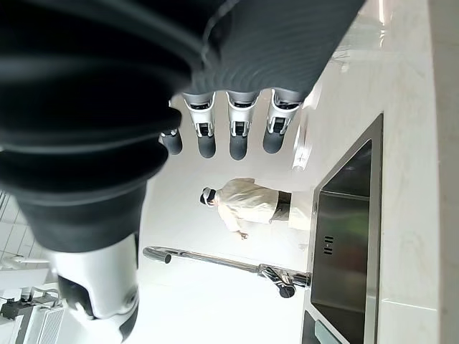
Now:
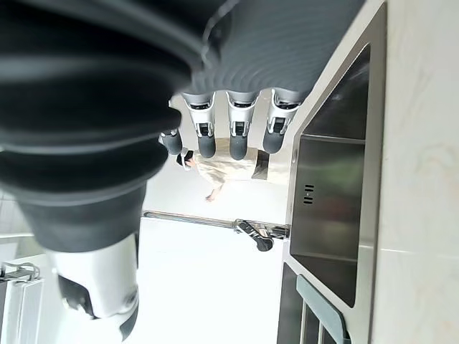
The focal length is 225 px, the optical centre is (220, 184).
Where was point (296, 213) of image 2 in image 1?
[317, 262]
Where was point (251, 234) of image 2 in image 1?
[274, 281]
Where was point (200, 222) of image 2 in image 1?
[227, 263]
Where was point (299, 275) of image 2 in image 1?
[317, 321]
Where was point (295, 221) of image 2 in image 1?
[316, 269]
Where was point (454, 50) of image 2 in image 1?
[415, 166]
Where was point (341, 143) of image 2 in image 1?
[357, 200]
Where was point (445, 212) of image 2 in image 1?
[411, 274]
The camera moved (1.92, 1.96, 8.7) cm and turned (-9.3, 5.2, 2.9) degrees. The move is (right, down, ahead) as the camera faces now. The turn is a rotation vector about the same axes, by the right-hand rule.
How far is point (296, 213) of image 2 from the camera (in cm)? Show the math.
Match in image 1: (317, 262)
Lens distortion: small
With the camera's turn undone = (317, 262) rotated by (9.3, -5.2, -2.9) degrees = (293, 217)
Disparity in y = 217 - 213 = 4 px, too small to triangulate
Estimated depth ≈ 50.6 cm
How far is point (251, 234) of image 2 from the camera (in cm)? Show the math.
Match in image 1: (274, 281)
Lens distortion: small
With the camera's turn undone = (274, 281) rotated by (9.3, -5.2, -2.9) degrees = (254, 237)
Disparity in x = 254 - 251 = 3 px, too small to triangulate
Estimated depth ≈ 52.3 cm
